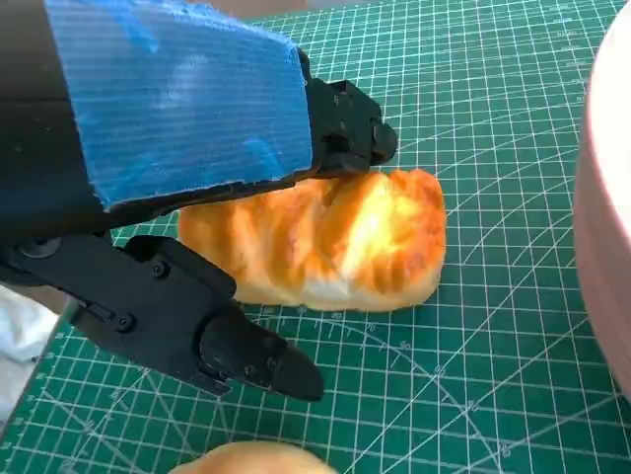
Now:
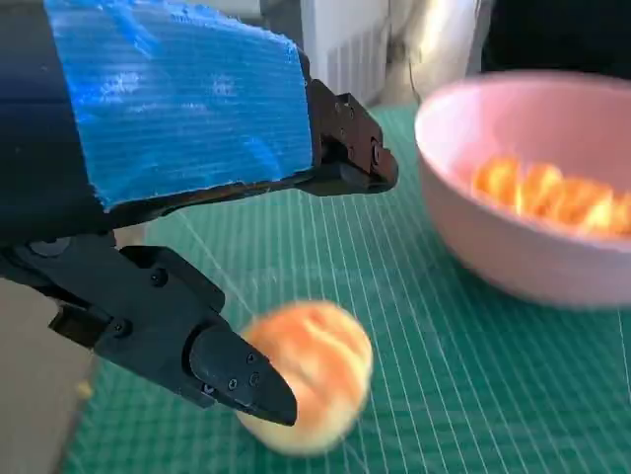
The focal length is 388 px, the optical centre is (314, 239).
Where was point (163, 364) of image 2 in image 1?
on the gripper
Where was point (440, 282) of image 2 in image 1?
[581, 418]
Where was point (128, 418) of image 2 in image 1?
out of view
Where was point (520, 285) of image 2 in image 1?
out of view
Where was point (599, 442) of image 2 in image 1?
out of view
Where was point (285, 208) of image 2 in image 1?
hidden
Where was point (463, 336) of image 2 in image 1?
out of view
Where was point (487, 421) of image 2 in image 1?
out of view
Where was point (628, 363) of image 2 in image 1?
out of view
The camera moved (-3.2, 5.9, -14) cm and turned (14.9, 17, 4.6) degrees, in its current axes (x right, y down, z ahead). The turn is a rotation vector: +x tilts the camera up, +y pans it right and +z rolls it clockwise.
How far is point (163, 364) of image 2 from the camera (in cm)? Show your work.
In image 1: it moves with the camera, so can't triangulate
Depth by eye ≈ 8.0 cm
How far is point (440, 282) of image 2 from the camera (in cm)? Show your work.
In image 1: (581, 418)
Lens distortion: small
With the camera's turn undone = (581, 418) rotated by (-14.9, -17, -4.6) degrees = (478, 499)
Parallax in y = 499 - 282 = 217 px
Pixels from centre = 499 - 239 = 260 px
Depth = (focal length * move down - pixels from centre * move ahead) / parallax = (388 * 5.9 - 260 * (-14)) / 217 = (2289.2 - (-3640)) / 217 = 5929.2 / 217 = 27.3 cm
